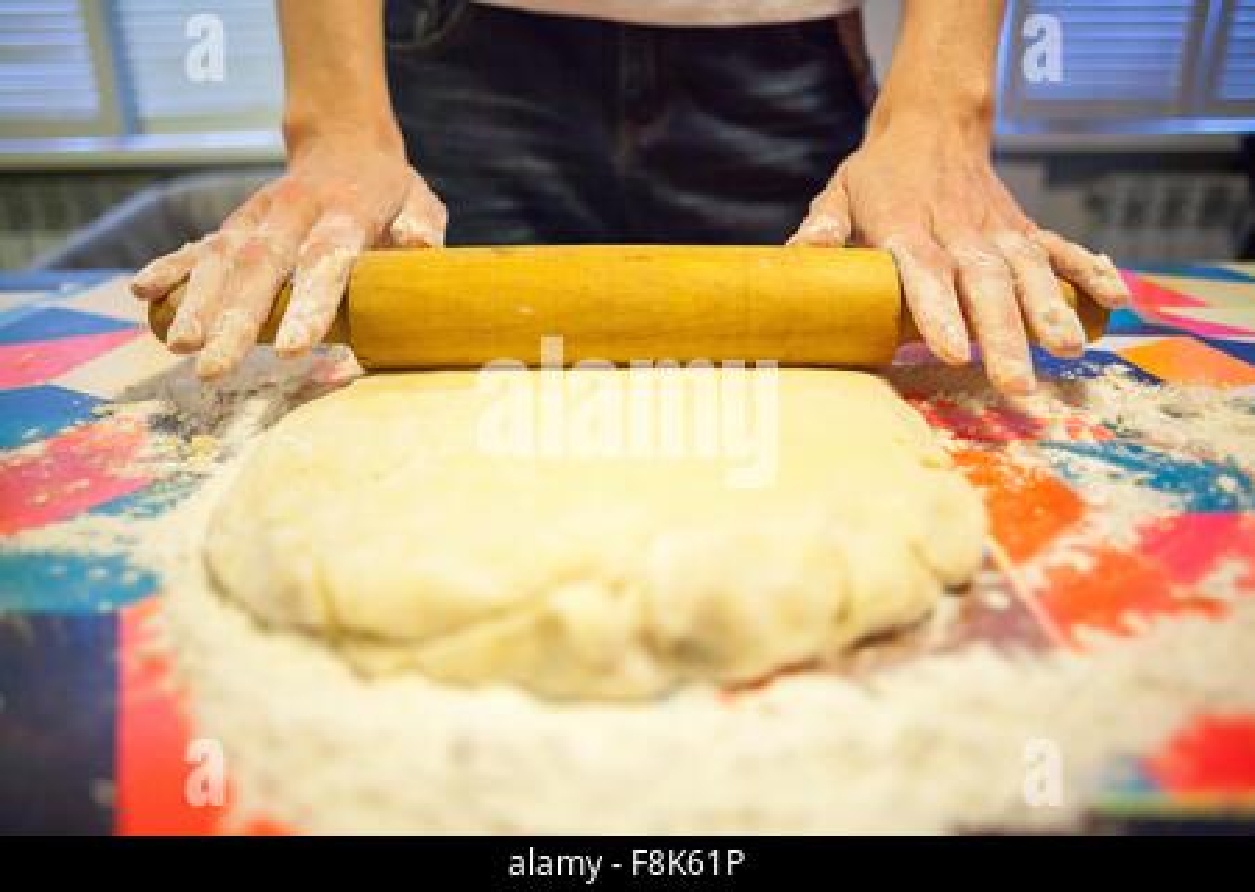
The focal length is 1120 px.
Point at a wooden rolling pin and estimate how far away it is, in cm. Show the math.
Position in the image: (626, 305)
Edges: (149, 313), (1103, 313)
Apparent span = 1103 - 149 = 954 px
Physical span ≈ 43.2 cm
Depth = focal length × physical span / apparent span = 1120 × 43.2 / 954 = 50.7 cm
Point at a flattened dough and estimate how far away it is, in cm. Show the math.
Position in the image: (592, 536)
Edges: (207, 542), (983, 536)
Apparent span = √((983 - 207)² + (542 - 536)²) = 776 px
Physical span ≈ 26.5 cm
Depth = focal length × physical span / apparent span = 1120 × 26.5 / 776 = 38.2 cm
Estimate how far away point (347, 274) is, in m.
0.519
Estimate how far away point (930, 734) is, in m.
0.355
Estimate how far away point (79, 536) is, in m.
0.455
